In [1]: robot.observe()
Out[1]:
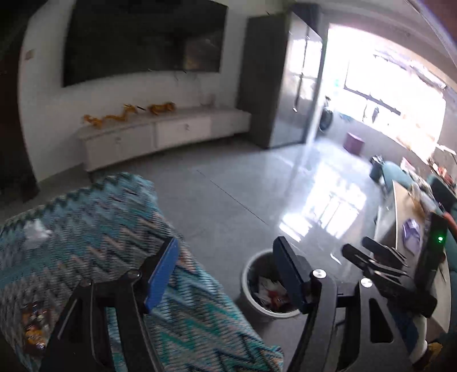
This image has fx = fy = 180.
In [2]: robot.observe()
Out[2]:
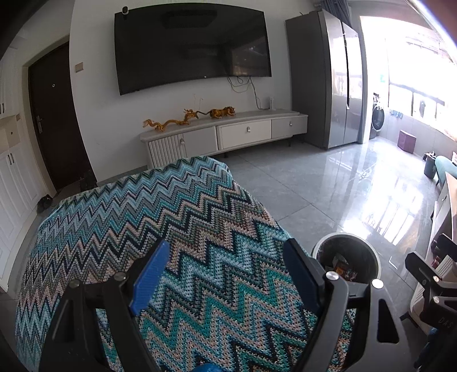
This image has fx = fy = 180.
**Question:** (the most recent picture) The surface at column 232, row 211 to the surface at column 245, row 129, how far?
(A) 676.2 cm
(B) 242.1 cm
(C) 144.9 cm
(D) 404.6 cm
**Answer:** C

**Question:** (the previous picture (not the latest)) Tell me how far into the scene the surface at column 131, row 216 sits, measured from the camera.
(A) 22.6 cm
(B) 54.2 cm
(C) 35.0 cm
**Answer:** C

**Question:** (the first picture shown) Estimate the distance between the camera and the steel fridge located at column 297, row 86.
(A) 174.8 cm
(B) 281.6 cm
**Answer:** A

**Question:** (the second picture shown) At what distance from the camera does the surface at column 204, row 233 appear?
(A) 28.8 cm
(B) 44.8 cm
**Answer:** A

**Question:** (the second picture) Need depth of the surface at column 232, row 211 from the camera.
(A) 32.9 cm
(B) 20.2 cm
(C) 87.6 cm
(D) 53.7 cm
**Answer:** A

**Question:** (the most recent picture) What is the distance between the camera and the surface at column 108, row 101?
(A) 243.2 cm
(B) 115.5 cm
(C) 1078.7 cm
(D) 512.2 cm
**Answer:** B

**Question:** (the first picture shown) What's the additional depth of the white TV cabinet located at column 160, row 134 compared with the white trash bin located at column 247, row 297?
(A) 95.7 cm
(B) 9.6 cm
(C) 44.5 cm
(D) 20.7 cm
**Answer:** A

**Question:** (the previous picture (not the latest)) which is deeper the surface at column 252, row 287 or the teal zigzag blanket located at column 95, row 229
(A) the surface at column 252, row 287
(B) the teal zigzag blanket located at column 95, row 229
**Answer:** A

